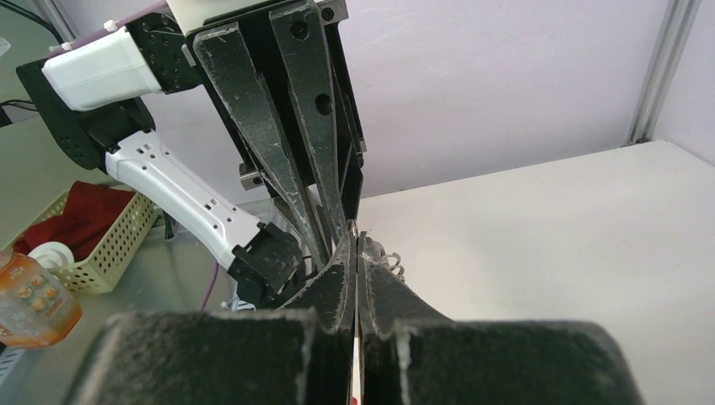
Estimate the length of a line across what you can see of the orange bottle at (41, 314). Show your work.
Physical size ≈ 12.5 cm
Edges: (41, 264), (41, 347)
Size in pixels = 347 - 264 = 83 px
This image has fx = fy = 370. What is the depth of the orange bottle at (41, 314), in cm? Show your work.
Depth = focal length × physical size / size in pixels = 370 × 12.5 / 83 = 55.7 cm
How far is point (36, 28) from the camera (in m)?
0.597
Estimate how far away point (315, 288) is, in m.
0.091
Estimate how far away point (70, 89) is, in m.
0.363
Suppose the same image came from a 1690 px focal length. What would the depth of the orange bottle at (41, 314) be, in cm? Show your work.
Depth = focal length × physical size / size in pixels = 1690 × 12.5 / 83 = 254.5 cm
